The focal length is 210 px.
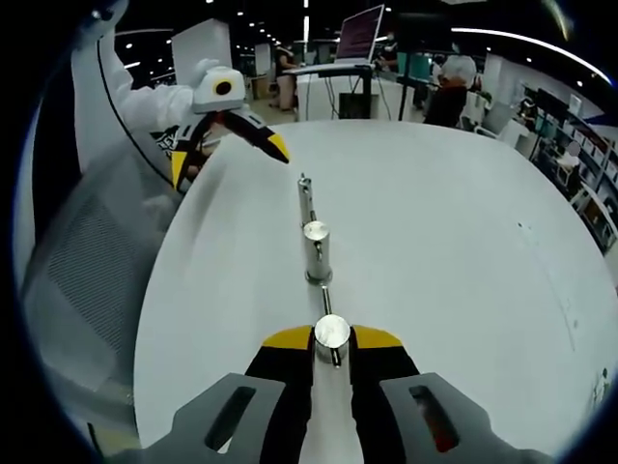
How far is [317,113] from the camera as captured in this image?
1.71 m

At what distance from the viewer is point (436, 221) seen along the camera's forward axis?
247 millimetres

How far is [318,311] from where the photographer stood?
0.17 meters

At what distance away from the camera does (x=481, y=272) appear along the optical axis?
0.19 m

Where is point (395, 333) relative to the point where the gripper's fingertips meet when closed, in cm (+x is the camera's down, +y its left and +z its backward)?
(2.2, -5.9, -3.1)

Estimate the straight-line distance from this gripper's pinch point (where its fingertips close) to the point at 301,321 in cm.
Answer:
4.9

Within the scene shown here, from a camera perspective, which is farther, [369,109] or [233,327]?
[369,109]

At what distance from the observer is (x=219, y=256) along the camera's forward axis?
21.6cm

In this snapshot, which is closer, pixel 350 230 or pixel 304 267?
pixel 304 267

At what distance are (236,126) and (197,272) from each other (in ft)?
0.72

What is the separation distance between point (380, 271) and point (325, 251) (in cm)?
7.4

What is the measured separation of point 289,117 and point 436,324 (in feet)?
10.97

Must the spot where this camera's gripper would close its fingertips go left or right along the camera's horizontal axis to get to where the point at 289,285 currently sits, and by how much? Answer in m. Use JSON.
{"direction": "left", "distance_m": 0.036}

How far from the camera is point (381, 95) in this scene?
1516 mm

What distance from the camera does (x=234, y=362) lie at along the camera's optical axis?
0.456 feet

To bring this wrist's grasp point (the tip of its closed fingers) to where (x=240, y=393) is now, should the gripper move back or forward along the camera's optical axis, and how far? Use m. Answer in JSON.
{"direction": "back", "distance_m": 0.077}

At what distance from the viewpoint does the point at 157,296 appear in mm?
176

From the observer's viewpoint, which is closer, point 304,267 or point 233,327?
point 233,327

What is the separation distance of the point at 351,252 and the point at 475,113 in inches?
124.58

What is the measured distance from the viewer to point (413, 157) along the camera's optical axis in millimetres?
376

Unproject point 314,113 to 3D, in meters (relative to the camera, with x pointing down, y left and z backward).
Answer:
(-1.183, 0.083, -1.716)

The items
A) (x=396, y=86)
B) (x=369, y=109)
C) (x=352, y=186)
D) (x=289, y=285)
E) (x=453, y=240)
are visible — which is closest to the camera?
(x=289, y=285)

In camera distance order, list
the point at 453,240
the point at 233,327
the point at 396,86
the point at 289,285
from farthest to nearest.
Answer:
1. the point at 396,86
2. the point at 453,240
3. the point at 289,285
4. the point at 233,327

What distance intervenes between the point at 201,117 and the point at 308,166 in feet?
0.65

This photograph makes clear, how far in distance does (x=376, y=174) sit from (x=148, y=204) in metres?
0.40

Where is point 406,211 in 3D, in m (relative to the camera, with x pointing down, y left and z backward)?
(-0.035, -0.113, -0.261)

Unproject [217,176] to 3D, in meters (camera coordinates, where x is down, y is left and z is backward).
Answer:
(-0.115, 0.199, -0.340)
